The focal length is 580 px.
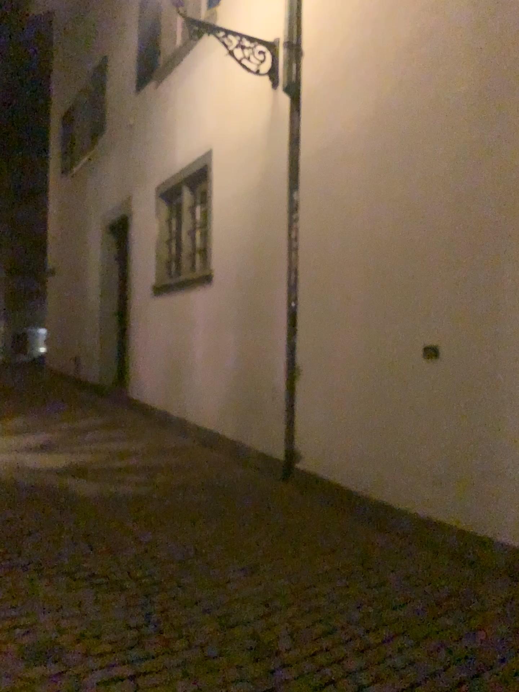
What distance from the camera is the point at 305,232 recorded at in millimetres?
4789

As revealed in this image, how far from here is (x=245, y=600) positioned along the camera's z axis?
118 inches

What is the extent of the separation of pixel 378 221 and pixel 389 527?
206cm

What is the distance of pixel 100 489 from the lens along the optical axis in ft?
15.1

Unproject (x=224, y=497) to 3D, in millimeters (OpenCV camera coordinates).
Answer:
(-265, 1236, 4535)

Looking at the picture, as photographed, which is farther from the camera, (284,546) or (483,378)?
(284,546)

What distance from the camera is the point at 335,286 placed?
4.41 metres

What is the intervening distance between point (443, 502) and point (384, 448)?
1.81ft

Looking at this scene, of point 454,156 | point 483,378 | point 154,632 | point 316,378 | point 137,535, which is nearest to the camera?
point 154,632

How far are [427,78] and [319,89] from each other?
1.15 meters

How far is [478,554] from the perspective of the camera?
10.6 ft

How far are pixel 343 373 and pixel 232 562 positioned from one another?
1577mm

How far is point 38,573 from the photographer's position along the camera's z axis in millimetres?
3121

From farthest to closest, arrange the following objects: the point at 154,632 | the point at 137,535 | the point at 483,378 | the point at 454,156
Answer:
the point at 137,535, the point at 454,156, the point at 483,378, the point at 154,632

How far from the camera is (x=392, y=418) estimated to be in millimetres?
3844

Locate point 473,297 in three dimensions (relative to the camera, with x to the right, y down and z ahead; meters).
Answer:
(1.24, -0.24, 3.36)

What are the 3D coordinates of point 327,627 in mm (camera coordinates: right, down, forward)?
(325, 1367, 2760)

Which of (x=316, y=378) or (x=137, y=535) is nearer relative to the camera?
(x=137, y=535)

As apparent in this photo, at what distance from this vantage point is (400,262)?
151 inches

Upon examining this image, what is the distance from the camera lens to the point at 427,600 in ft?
9.92

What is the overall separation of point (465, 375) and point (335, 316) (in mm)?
1250

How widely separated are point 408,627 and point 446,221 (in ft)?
7.41

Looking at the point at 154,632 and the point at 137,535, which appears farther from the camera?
the point at 137,535
